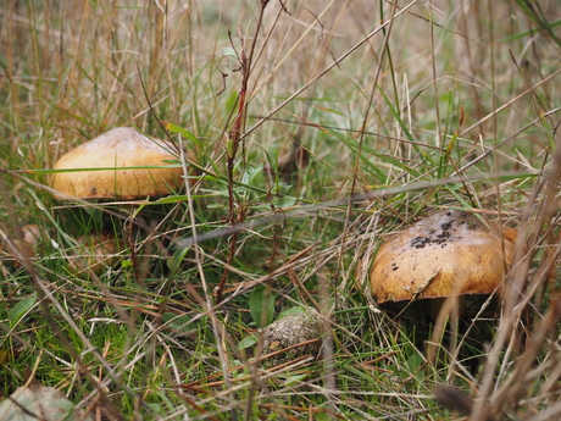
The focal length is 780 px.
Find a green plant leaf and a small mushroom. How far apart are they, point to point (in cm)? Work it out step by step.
Green plant leaf: pixel (262, 305), depth ≈ 43.6 cm
Small mushroom: pixel (442, 259), depth ≈ 40.6 cm
Offset in the image plane ≈ 9.8 cm
Depth offset = 43.6 - 40.6 = 3.0 cm
Straight-line distance = sqrt(offset in the image plane^2 + depth offset^2) = sqrt(9.8^2 + 3.0^2) = 10.2 cm
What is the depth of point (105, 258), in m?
0.474
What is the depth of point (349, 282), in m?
0.468
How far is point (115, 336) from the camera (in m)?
0.420
